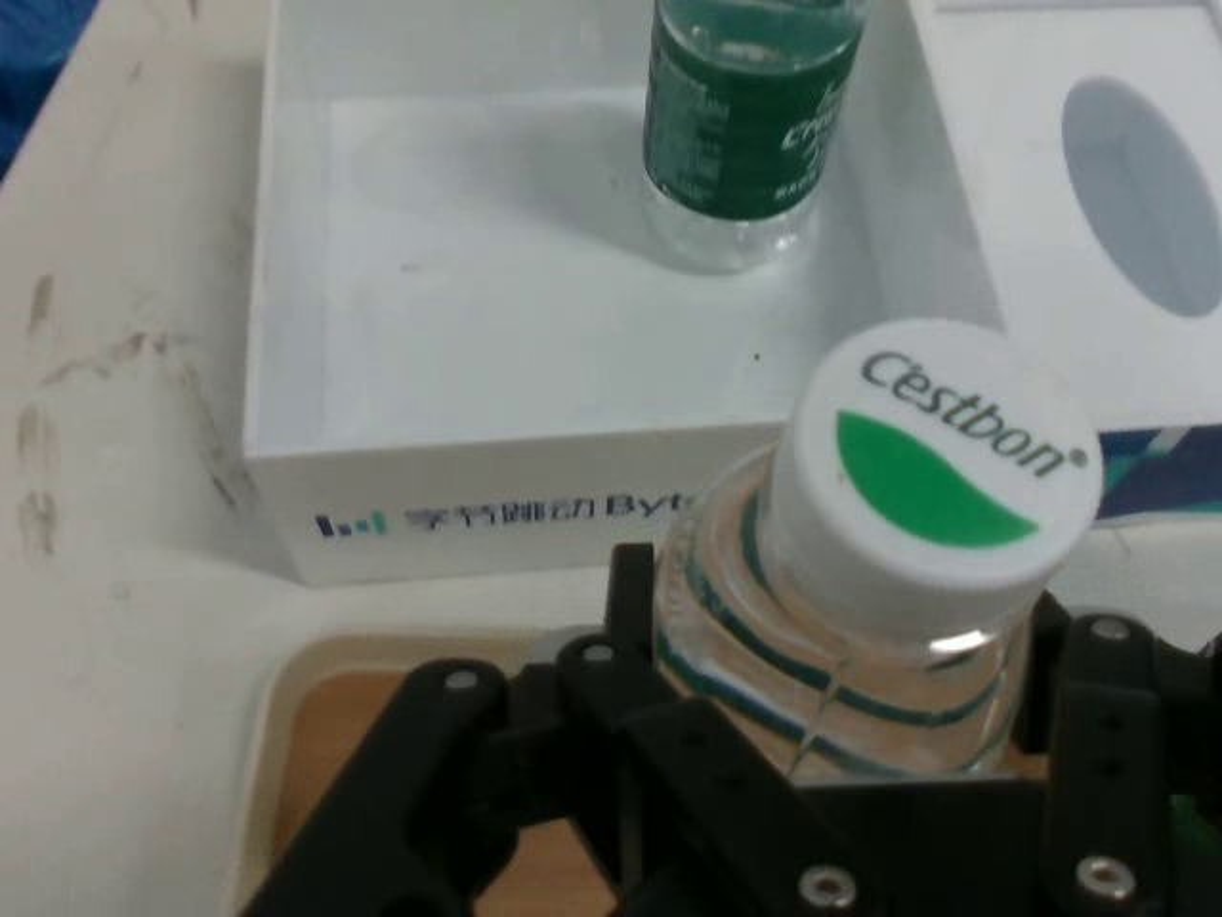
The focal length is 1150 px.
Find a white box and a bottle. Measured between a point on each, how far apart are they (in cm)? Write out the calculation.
White box: pixel (485, 371), depth ≈ 37.1 cm
Bottle: pixel (749, 75), depth ≈ 31.7 cm
Difference in the image plane ≈ 10.9 cm
Depth difference = 37.1 - 31.7 = 5.4 cm
Total distance = √(difference in the image plane² + depth difference²) = √(10.9² + 5.4²) = 12.2 cm
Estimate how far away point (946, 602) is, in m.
0.126
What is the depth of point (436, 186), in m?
0.409
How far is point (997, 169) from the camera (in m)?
0.327
